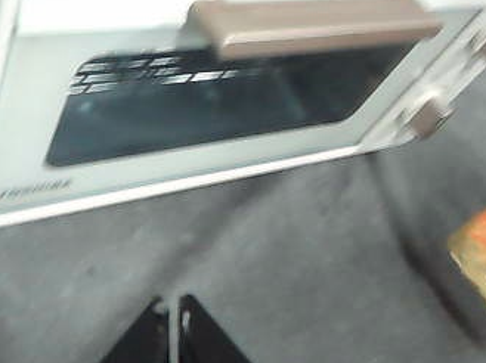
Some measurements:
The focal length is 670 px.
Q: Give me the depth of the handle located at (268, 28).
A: It's about 28 centimeters away.
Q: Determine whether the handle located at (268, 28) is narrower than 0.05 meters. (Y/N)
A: Y
